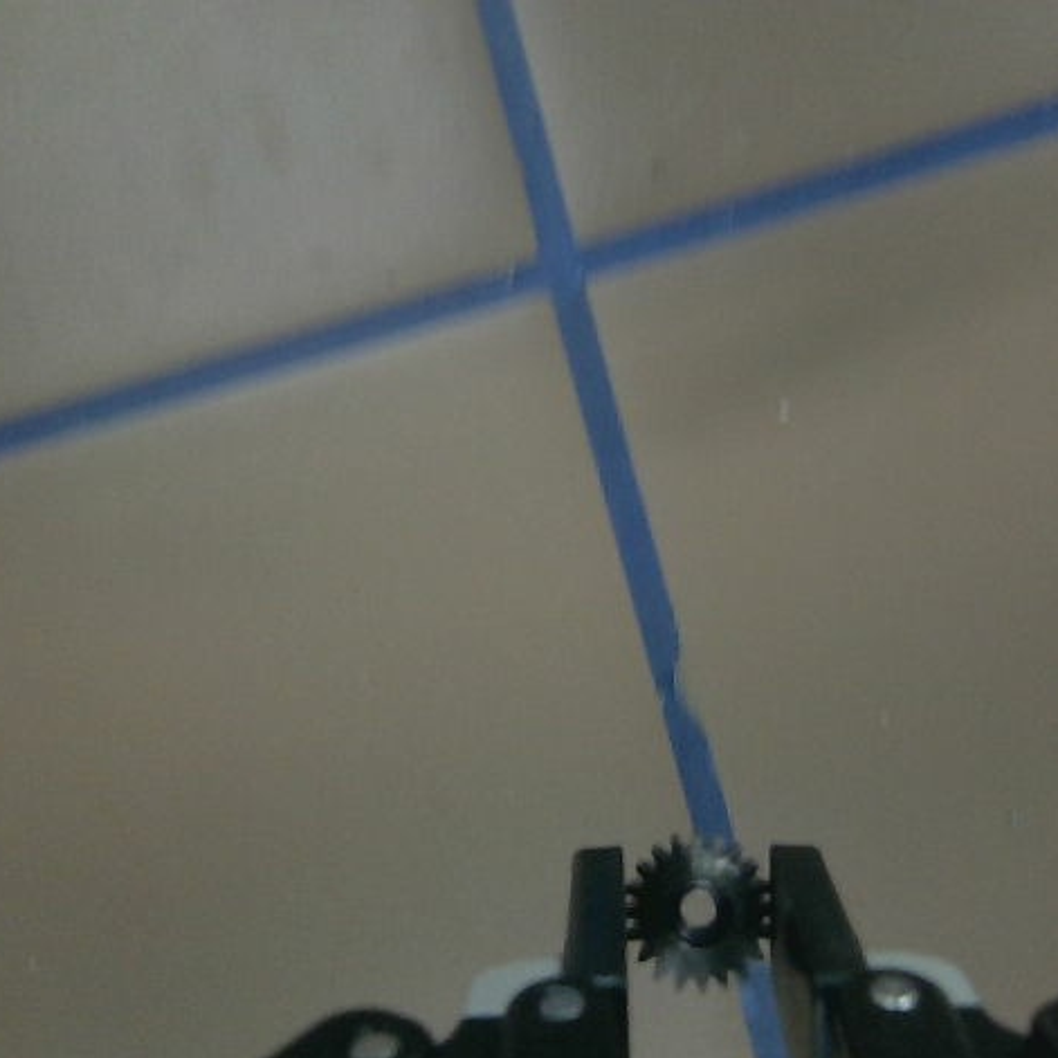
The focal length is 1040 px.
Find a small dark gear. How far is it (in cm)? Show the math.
Position in the image: (697, 937)
Edge pixels: (630, 913), (764, 913)
Size in pixels = 764 − 630 = 134 px
Real size ≈ 1.8 cm
Distance = focal length × real size ÷ size in pixels = 1040 × 1.8 ÷ 134 = 14.0 cm
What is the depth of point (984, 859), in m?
0.270
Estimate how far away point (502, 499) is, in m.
0.286
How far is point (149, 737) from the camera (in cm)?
29.0
